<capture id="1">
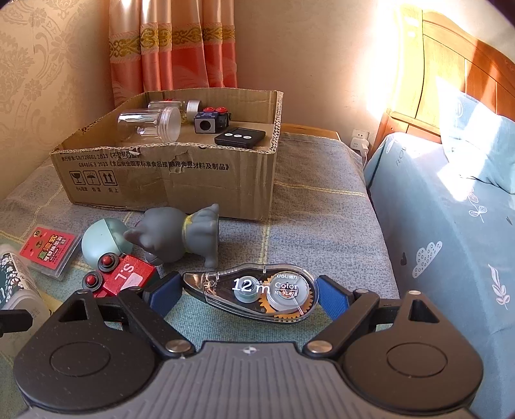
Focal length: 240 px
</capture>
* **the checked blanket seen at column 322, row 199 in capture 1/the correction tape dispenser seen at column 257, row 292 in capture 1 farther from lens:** The checked blanket
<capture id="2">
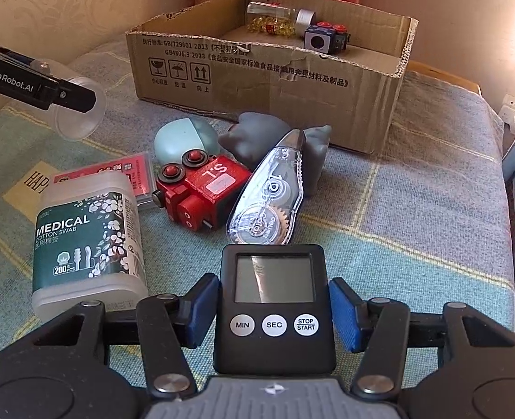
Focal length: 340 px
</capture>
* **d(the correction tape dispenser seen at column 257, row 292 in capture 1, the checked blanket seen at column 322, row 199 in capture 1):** 17.9cm
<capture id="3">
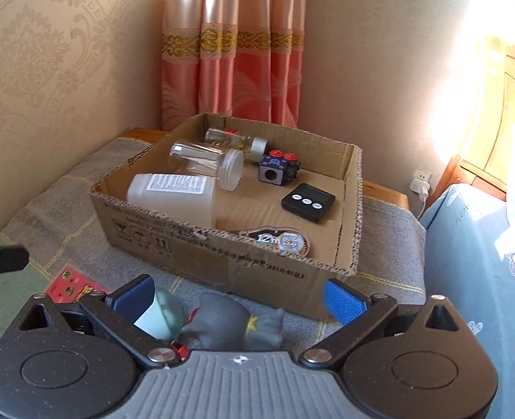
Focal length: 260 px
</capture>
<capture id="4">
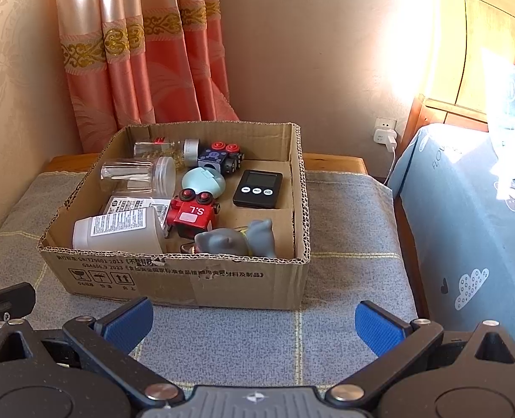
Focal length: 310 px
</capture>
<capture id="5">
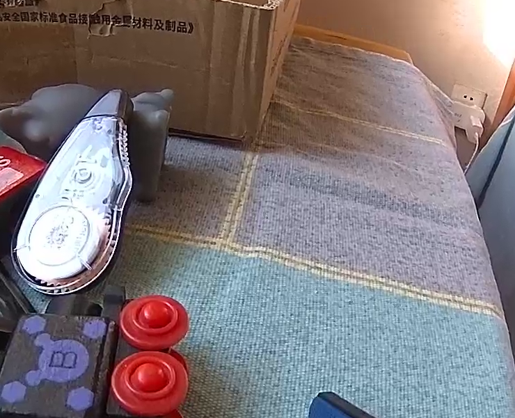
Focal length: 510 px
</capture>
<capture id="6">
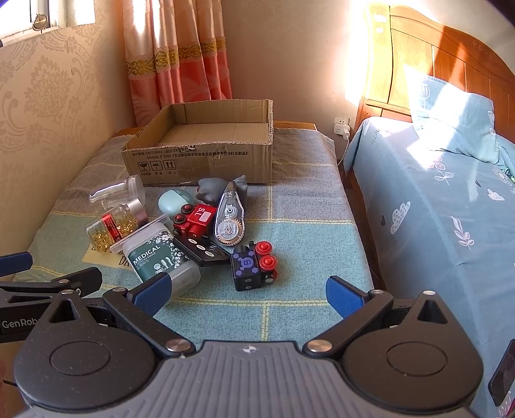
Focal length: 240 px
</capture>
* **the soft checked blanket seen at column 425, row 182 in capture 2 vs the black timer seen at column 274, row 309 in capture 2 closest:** The black timer
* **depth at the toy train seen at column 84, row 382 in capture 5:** 11.9cm
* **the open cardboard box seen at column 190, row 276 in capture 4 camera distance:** 25.6cm
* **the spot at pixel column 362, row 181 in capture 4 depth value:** 45.5cm
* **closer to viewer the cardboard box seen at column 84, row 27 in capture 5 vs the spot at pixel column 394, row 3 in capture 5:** The cardboard box seen at column 84, row 27 in capture 5
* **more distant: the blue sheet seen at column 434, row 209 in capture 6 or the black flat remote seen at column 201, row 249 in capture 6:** The blue sheet
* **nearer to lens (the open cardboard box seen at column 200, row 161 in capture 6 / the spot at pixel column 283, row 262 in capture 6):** The spot at pixel column 283, row 262 in capture 6
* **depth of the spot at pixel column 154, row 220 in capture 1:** 18.1cm
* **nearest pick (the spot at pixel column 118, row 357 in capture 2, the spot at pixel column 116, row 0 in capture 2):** The spot at pixel column 118, row 357 in capture 2
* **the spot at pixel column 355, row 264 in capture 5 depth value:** 22.0cm
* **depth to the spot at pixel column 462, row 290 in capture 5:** 21.9cm
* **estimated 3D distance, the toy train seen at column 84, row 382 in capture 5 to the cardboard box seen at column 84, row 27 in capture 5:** 19.2cm
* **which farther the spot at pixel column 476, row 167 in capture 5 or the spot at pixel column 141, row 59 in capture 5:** The spot at pixel column 476, row 167 in capture 5
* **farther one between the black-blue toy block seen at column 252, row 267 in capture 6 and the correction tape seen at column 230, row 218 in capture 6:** The correction tape
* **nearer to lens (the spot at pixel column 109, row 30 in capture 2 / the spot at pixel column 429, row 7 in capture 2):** The spot at pixel column 109, row 30 in capture 2
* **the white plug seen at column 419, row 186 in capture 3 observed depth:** 100.9cm
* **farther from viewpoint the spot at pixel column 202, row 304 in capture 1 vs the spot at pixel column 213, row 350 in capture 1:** The spot at pixel column 202, row 304 in capture 1
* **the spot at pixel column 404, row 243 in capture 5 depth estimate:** 23.9cm
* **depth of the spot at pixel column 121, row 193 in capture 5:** 18.5cm
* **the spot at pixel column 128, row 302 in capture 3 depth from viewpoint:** 9.5cm
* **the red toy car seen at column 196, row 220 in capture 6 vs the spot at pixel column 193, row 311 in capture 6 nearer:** The spot at pixel column 193, row 311 in capture 6
